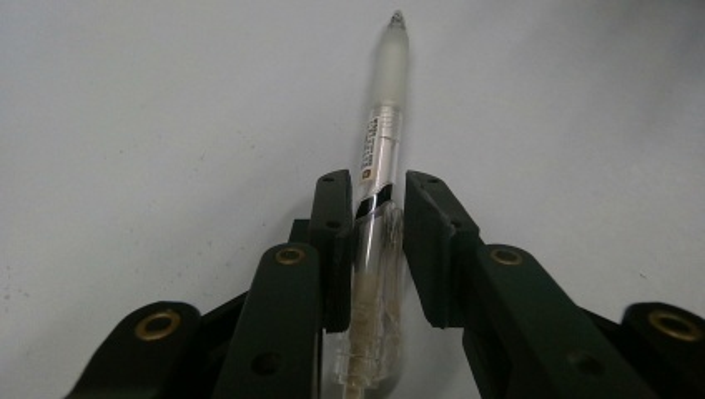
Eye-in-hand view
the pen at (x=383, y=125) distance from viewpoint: 11.8 centimeters
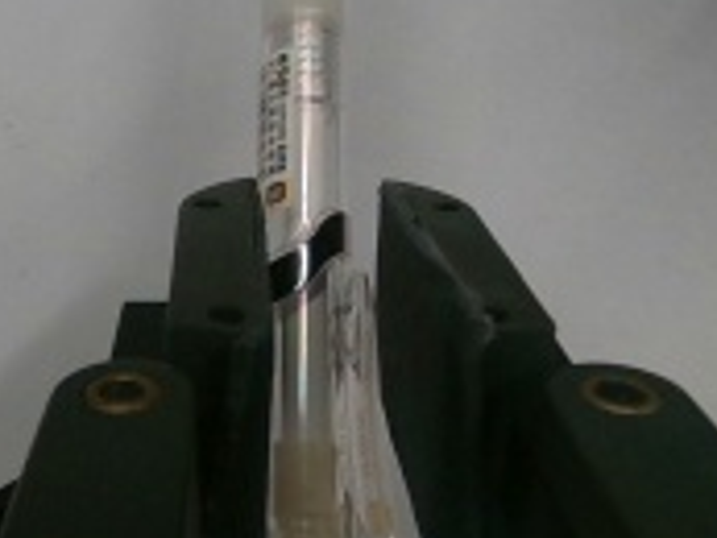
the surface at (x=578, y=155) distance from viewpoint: 17.2 centimeters
